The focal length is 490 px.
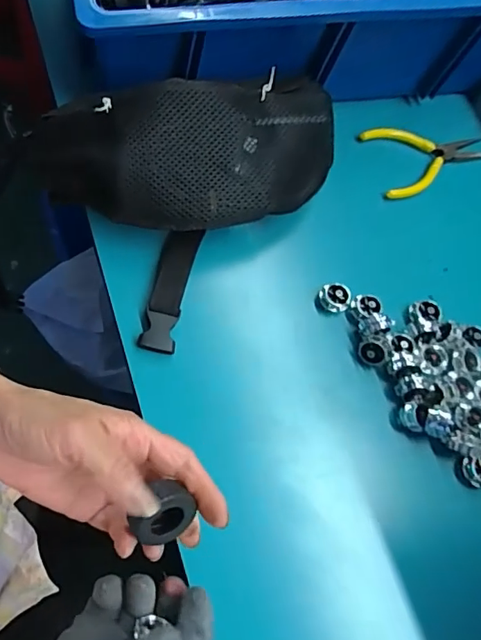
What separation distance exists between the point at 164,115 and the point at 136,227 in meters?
0.09

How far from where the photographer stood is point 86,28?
371mm

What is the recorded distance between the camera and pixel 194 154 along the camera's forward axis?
15.63 inches

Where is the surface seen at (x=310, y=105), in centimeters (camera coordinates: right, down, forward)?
(4.8, -18.4, 46.7)

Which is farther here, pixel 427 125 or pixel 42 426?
pixel 427 125

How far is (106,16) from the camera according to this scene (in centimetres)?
37.5

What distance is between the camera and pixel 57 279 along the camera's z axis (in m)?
0.86

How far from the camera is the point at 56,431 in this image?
232mm

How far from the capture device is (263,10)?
41.7 cm

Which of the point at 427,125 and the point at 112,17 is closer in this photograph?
the point at 112,17

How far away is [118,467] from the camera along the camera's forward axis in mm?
240

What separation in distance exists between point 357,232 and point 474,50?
0.676 feet

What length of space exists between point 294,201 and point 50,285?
56.8 cm

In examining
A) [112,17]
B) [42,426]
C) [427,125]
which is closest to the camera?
[42,426]

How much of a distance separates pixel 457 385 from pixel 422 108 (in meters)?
0.30

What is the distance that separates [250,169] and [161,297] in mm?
128

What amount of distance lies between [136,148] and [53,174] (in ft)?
0.28

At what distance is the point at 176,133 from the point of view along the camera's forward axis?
38.8 centimetres

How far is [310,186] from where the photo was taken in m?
0.46

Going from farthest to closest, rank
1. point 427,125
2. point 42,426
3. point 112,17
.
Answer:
point 427,125, point 112,17, point 42,426

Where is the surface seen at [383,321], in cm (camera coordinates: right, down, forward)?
(10.4, 0.4, 44.1)

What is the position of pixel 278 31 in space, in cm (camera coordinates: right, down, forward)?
(1.9, -23.3, 43.3)

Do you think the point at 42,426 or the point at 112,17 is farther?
the point at 112,17
